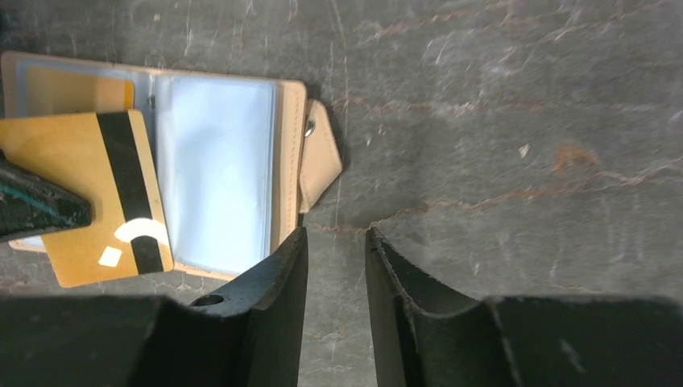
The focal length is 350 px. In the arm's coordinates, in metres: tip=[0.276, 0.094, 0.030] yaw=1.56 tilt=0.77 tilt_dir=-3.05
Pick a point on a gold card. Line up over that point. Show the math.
Gold card: at (81, 149)
Spot straight below the gripper: (341, 221)
Gap right in the image ≈ -0.118 m
Gap up in the image ≈ 0.036 m
Image right, in the arm's axes = (cos(yaw), sin(yaw)) = (cos(1.56), sin(1.56)) = (0.011, 1.000)
Image up, in the arm's axes = (-sin(yaw), cos(yaw)) = (-1.000, 0.011)
Move = gap right × image right + gap up × image up = -0.118 × (0.011, 1.000) + 0.036 × (-1.000, 0.011) = (-0.037, -0.118) m
Goal = tip + move = (0.276, 0.094) + (-0.037, -0.118) = (0.239, -0.024) m
Length of the move = √((-0.037)² + (-0.118)²) = 0.124 m
Lined up before moving (within 0.02 m)? 0.124 ≥ 0.02, so no
